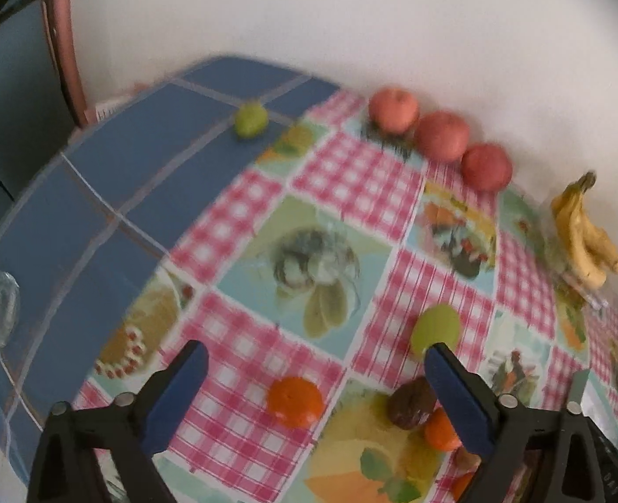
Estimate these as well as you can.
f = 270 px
How far away does point (288, 363) sit from the point where this was shot?
Options: 37.4 centimeters | 78.4 centimeters | 17.9 centimeters | 164.0 centimeters
17.9 centimeters
Can you tell me which is farther away, point (503, 92) or point (278, 269)?
Options: point (278, 269) | point (503, 92)
point (503, 92)
Range to point (252, 258)?
Options: 10.4 centimeters | 21.5 centimeters
21.5 centimeters
